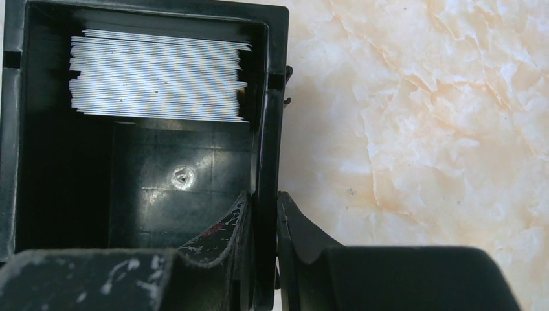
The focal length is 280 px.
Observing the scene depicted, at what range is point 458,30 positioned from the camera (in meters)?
0.216

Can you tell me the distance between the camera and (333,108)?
0.681 ft

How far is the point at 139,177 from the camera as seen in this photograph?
0.571ft

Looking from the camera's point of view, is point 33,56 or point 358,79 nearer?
point 33,56

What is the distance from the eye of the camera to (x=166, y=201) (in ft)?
0.579

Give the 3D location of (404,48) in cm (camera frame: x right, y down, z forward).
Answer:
(9.9, -8.3, 21.2)

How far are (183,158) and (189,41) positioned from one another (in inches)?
2.85

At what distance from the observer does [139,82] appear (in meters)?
0.136

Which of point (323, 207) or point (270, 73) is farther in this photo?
point (323, 207)

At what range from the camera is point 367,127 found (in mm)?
211

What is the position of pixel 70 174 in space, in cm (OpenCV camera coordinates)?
(-10.5, 0.9, 14.3)

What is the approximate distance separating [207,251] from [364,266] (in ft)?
0.166

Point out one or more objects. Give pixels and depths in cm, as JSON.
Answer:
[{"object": "black plastic box", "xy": [181, 181], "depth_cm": 17.8}]

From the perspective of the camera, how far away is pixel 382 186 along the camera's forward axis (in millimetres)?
213

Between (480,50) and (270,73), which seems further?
(480,50)

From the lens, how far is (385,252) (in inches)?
1.32

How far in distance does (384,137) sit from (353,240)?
0.268 feet
